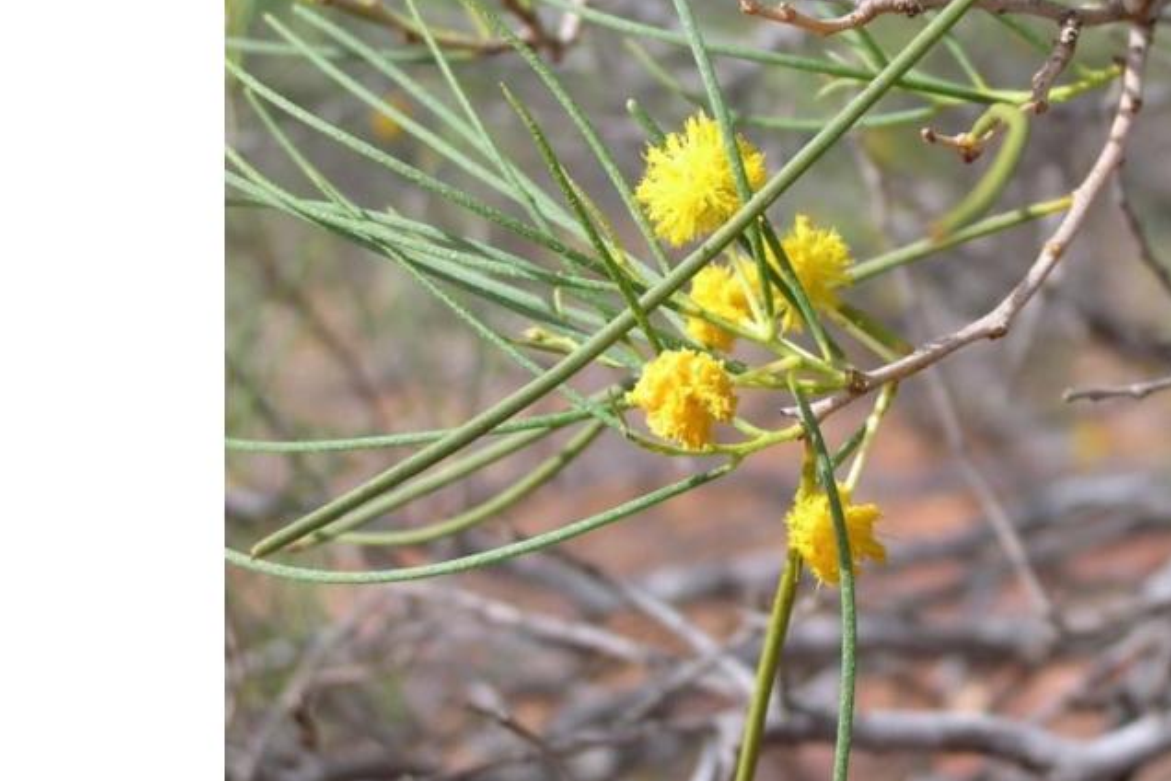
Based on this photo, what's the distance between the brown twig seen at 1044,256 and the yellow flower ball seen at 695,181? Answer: 0.8 inches.
